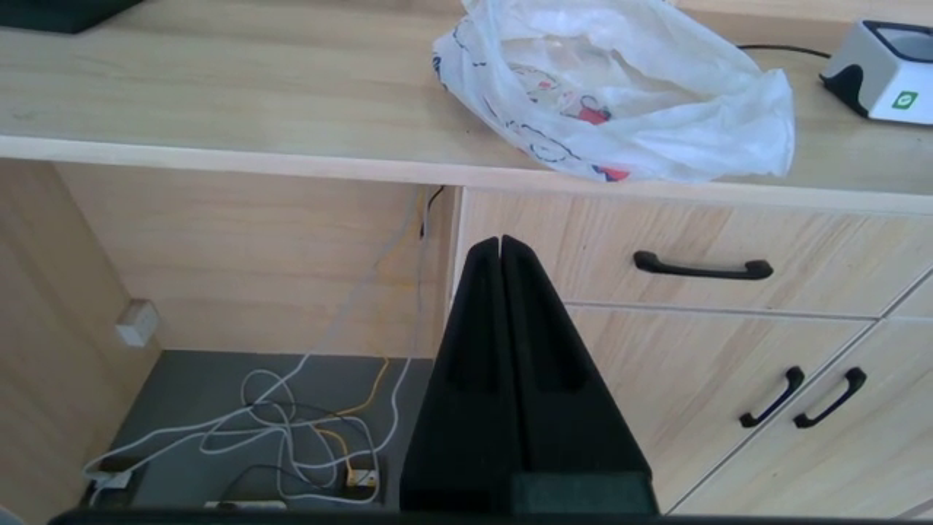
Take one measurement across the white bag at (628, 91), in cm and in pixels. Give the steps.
True size: about 24.2 cm
Endpoints: (451, 91), (790, 91)
Size in pixels = 790 - 451 = 339 px
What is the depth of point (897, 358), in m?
0.543
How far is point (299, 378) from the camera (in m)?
1.202
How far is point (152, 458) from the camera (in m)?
1.054
